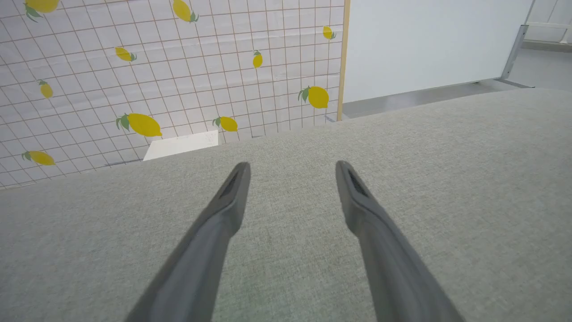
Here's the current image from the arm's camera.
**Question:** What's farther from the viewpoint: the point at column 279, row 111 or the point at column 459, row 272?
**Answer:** The point at column 279, row 111

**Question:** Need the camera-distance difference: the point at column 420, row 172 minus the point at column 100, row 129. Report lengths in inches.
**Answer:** -18.1 inches

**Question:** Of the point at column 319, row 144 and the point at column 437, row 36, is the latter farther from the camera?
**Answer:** Yes

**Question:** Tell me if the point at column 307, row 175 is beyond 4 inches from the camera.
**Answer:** Yes

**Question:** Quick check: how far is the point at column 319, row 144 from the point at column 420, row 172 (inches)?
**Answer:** 4.0 inches

